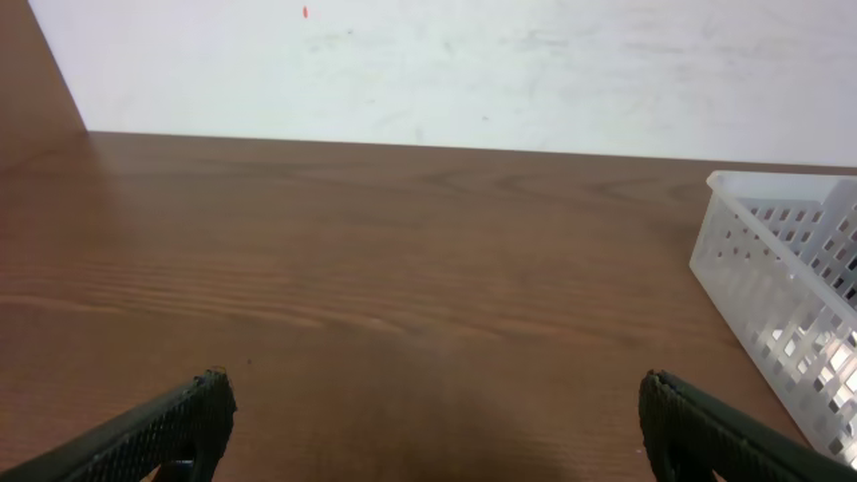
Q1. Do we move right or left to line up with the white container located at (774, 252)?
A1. Hmm, right.

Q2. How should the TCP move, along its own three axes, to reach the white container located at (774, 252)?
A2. You'd move 22.0 cm to the right, 5.6 cm down and 17.5 cm forward.

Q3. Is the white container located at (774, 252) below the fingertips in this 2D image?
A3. No.

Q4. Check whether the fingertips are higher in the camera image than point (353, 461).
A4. Yes.

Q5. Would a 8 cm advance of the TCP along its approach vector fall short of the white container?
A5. yes

